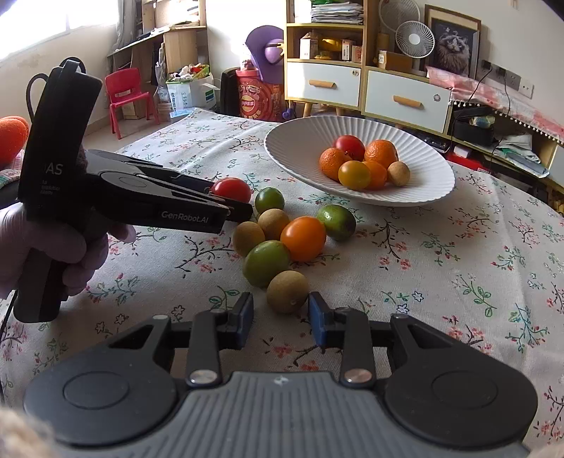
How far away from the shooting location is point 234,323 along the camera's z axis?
0.100m

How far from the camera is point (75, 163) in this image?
0.332 ft

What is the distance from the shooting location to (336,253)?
0.647 feet

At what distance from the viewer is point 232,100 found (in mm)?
1336

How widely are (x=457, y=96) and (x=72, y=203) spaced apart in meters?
1.160

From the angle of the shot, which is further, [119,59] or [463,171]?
[119,59]

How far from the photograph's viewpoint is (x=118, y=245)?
0.215 metres

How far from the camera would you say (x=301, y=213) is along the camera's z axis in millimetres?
235

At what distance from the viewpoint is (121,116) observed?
193.0cm

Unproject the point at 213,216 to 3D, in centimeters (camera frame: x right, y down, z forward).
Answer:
(-4.1, -1.4, 15.7)

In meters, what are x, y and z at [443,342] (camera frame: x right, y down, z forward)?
(0.050, 0.032, 0.065)

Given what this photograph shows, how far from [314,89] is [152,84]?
4.126ft

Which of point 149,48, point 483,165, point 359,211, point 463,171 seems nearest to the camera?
point 359,211

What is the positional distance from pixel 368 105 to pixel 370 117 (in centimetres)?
9.9

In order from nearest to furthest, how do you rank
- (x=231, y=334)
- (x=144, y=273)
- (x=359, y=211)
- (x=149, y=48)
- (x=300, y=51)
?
1. (x=231, y=334)
2. (x=144, y=273)
3. (x=359, y=211)
4. (x=300, y=51)
5. (x=149, y=48)

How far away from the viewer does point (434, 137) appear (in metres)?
0.933

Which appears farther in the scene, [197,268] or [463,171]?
[463,171]

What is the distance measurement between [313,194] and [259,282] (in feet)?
0.415

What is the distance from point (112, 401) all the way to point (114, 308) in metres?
0.154

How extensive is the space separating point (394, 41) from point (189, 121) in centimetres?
104.4

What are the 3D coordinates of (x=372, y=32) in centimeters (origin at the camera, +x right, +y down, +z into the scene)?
(40.2, -89.2, 81.8)

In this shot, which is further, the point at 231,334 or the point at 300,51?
the point at 300,51

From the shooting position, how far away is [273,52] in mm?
1066
